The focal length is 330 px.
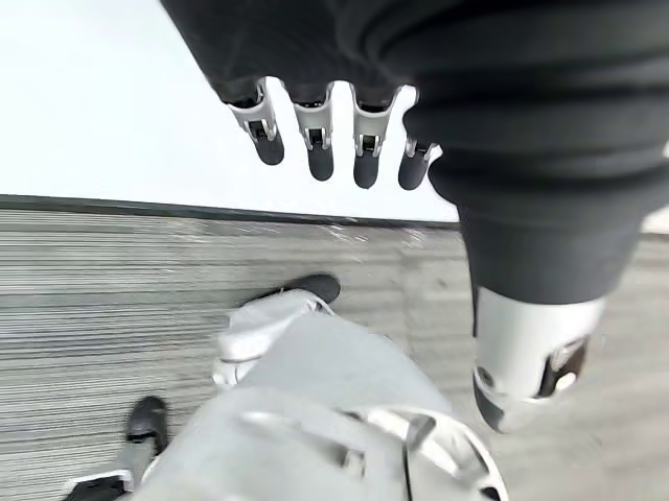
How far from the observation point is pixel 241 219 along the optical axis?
0.596 m

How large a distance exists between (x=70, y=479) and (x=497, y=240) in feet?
2.215

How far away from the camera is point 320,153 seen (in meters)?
0.166

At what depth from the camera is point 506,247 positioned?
6.5 centimetres

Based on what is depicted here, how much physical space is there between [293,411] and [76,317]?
53.9cm

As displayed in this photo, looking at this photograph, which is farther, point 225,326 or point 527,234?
point 225,326

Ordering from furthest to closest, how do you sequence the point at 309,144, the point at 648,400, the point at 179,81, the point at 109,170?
the point at 648,400 → the point at 109,170 → the point at 179,81 → the point at 309,144

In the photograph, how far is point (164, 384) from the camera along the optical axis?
0.528 metres

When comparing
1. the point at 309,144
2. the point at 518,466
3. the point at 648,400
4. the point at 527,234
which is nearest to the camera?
the point at 527,234

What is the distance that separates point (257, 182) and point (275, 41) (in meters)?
0.488

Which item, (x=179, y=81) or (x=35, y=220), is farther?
(x=35, y=220)

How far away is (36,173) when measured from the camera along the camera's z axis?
456 mm

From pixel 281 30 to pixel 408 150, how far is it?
0.085 m

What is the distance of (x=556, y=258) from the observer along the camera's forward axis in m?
0.061

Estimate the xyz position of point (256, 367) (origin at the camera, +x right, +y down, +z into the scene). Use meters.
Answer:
(-0.046, 0.054, 0.177)

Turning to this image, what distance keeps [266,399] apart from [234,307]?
462 mm

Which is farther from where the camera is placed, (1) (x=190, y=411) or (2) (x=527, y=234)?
(1) (x=190, y=411)

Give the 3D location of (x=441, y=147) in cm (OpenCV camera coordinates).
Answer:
(1.9, -2.3, 6.3)

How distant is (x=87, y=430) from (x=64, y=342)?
0.449 feet

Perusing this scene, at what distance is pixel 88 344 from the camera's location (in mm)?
507

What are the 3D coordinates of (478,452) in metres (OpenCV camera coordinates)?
(0.058, 0.079, 0.140)

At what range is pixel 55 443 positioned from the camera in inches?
18.88

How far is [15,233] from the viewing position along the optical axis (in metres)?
0.498
